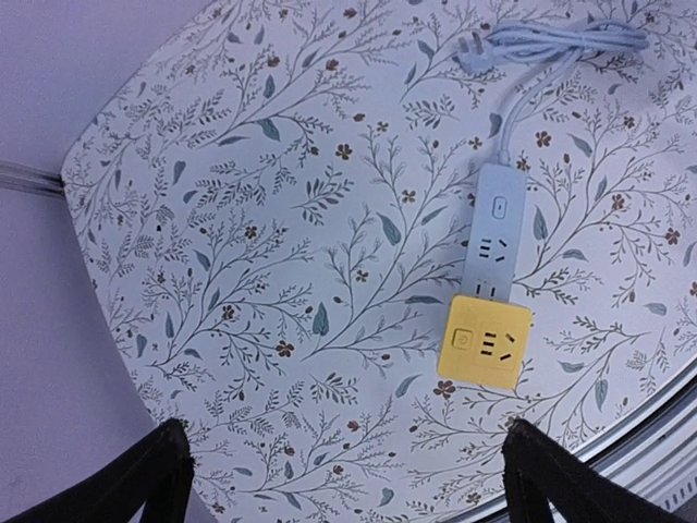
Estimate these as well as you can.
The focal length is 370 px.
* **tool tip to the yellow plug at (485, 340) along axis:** 0.130 m
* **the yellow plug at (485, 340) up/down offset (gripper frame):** down: 0.066 m
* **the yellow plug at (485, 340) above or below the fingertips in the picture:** above
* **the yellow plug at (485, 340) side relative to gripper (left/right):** right
